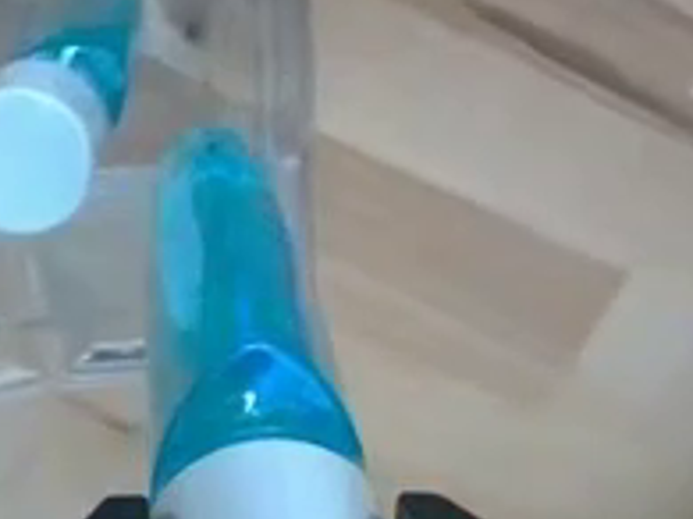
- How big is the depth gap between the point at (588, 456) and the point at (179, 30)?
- 6.0 cm, approximately.
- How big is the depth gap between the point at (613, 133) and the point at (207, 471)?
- 18.5 cm, approximately.
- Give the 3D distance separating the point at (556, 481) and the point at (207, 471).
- Roughly 23.7 cm.
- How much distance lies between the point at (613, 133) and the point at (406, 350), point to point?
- Roughly 7.2 cm.
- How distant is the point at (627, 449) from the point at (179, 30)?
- I'd say 16.4 cm.
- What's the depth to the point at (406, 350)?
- Around 30.2 cm.
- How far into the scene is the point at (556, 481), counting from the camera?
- Looks like 32.4 cm.
